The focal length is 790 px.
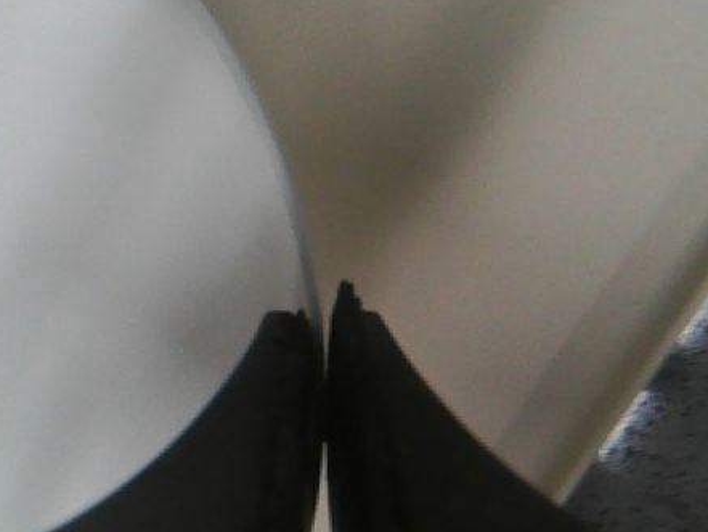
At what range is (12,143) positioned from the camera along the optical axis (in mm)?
162

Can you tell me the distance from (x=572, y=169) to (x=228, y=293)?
99 millimetres

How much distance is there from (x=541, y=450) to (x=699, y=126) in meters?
0.09

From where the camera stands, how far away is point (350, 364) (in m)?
0.10

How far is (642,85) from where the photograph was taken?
200 mm

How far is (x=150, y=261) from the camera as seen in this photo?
160 mm

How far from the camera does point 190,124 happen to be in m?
0.15

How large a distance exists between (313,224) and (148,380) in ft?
0.23

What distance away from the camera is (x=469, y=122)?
208 mm

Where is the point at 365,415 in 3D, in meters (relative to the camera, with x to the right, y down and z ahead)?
(0.001, 0.017, 0.090)

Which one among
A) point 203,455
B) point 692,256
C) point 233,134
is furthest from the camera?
point 692,256

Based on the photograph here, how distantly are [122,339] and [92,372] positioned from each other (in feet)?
0.03

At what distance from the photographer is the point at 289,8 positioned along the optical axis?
0.22m

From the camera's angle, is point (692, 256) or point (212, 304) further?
point (692, 256)

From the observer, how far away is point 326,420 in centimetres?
11.3

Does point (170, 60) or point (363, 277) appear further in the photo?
point (363, 277)

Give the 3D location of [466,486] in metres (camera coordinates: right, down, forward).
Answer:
(0.010, 0.020, 0.076)

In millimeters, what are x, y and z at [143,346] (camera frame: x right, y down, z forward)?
(-43, 16, 164)

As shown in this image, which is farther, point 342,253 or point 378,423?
point 342,253

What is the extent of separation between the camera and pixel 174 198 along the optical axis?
0.511ft

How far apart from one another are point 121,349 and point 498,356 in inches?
3.76

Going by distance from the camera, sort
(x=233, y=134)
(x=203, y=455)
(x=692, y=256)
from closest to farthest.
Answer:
(x=203, y=455) < (x=233, y=134) < (x=692, y=256)

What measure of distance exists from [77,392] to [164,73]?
0.230 ft
